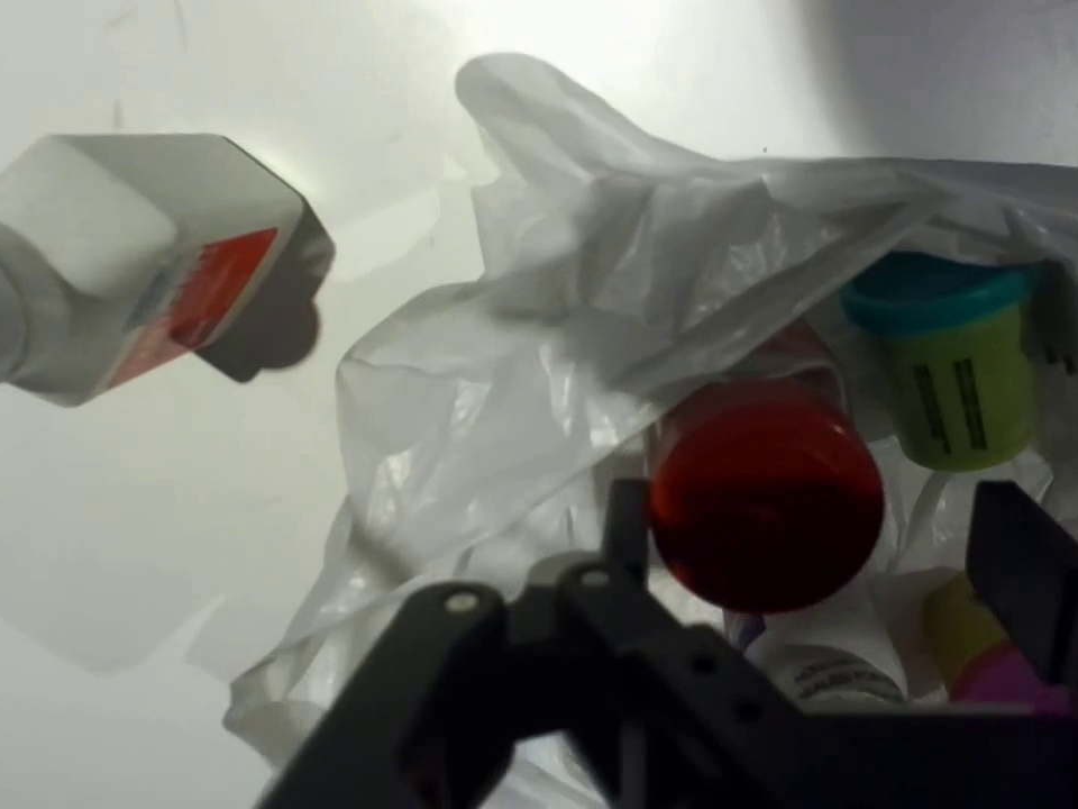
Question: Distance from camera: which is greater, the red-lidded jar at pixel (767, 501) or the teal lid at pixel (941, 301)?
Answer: the teal lid

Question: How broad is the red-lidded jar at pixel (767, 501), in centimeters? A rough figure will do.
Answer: 4 cm

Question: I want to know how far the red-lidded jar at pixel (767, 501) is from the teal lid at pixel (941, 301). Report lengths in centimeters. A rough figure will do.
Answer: 8 cm

